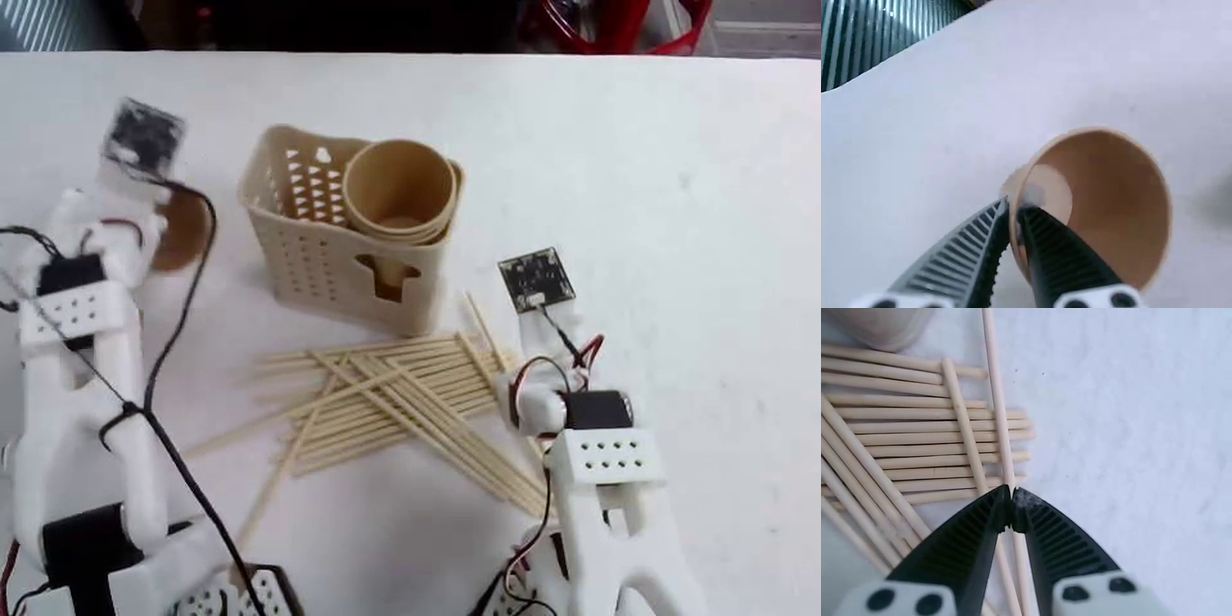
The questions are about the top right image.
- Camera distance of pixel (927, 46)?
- 36.8 centimetres.
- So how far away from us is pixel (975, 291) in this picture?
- 8.3 centimetres.
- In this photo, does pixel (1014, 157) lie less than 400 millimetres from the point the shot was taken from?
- Yes.
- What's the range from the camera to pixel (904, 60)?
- 38.0 centimetres.
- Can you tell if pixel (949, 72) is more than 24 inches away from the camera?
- No.
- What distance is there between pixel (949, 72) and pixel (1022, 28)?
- 9.8 centimetres.
